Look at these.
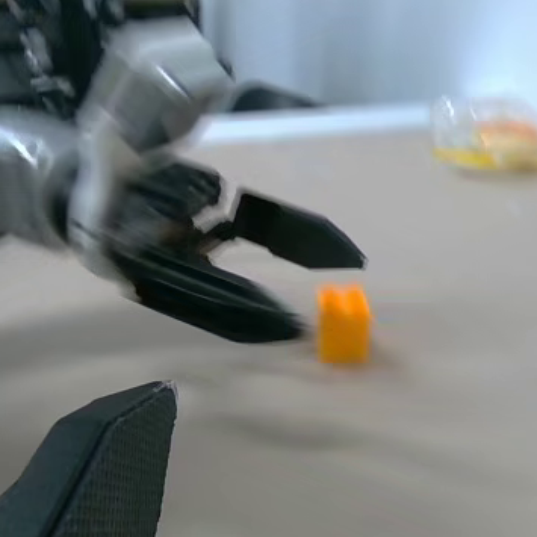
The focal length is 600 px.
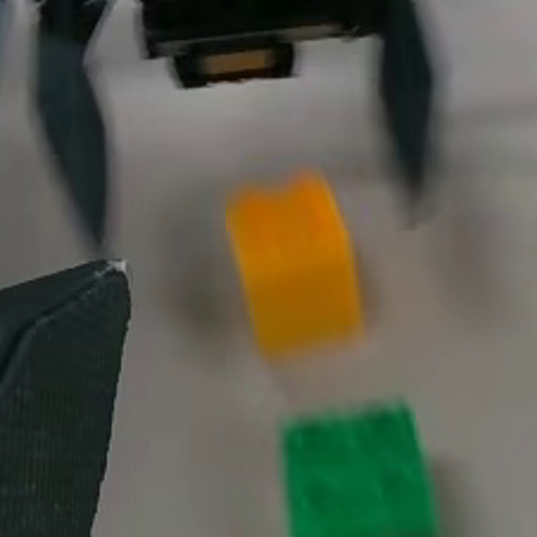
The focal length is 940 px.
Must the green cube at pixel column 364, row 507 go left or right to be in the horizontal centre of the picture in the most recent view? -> left
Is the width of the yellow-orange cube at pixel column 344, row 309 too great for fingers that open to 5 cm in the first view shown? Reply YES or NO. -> NO
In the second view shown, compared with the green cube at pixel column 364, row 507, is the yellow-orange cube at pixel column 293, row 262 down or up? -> up
